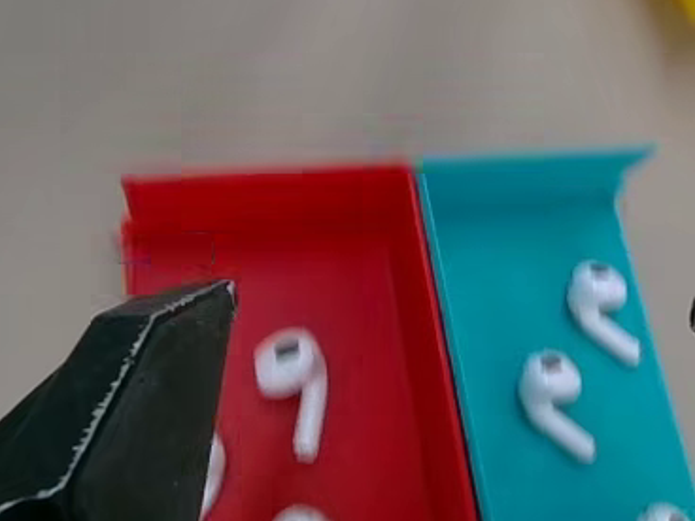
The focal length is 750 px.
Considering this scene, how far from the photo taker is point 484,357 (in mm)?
209

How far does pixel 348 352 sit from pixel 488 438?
1.76 inches

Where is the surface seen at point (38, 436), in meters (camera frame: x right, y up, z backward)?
(-0.025, -0.014, -0.063)

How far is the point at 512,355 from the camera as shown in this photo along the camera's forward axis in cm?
21.0

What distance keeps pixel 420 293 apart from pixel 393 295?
1.7 centimetres

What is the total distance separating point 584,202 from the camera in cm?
23.4

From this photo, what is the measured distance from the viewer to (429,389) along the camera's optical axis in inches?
7.58

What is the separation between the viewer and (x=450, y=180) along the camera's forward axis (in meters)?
0.210

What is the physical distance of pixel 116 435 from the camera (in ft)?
0.213

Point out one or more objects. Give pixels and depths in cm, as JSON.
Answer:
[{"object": "earbuds", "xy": [571, 378], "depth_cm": 20.4}]

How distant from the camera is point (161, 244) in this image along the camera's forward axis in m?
0.205

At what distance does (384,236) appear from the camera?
0.214 meters

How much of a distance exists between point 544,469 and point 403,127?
111mm

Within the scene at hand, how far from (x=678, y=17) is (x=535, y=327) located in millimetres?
144

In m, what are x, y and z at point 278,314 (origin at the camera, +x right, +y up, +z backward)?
(-0.018, -0.014, -0.204)
